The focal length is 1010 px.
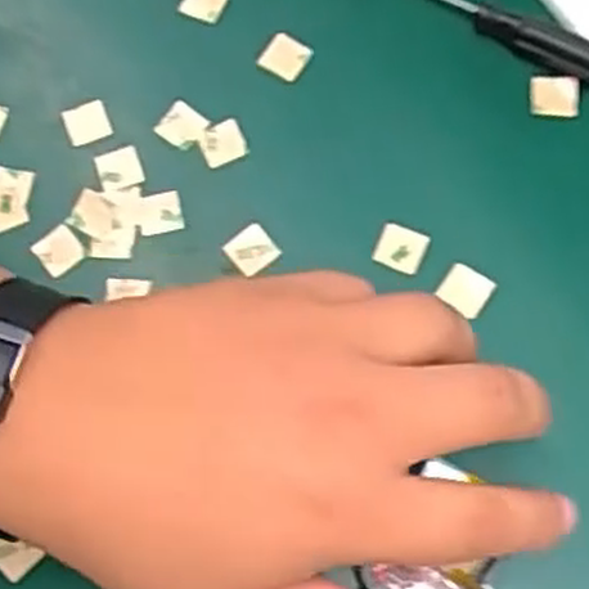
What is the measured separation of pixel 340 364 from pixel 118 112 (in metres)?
0.162

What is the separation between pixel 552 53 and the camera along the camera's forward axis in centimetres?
38.4

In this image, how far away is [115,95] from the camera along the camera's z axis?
1.276ft

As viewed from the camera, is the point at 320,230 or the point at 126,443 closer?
the point at 126,443

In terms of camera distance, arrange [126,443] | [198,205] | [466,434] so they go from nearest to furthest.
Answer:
[126,443] < [466,434] < [198,205]

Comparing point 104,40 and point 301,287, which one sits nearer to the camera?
point 301,287

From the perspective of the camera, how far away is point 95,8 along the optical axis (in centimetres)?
40.5

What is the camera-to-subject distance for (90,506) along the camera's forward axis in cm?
26.0

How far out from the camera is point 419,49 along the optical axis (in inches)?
15.40

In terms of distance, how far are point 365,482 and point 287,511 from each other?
0.023m

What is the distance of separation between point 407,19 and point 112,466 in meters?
0.221

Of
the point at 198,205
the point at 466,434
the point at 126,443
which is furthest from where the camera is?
the point at 198,205

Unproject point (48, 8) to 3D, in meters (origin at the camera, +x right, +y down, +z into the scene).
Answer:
(-0.099, -0.115, 0.404)

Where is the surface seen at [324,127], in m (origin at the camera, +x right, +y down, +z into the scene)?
(0.011, -0.063, 0.389)

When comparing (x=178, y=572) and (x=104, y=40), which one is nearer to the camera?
(x=178, y=572)

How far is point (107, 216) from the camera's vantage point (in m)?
0.373

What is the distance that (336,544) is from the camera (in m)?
0.271

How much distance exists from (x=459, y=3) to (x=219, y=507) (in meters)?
0.227

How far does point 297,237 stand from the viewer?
0.379 meters

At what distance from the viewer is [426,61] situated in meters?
0.390

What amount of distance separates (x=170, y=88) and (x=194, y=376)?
6.50 inches

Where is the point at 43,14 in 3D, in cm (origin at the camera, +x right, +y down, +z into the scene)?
(-10.1, -11.2, 40.3)

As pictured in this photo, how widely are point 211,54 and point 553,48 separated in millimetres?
129
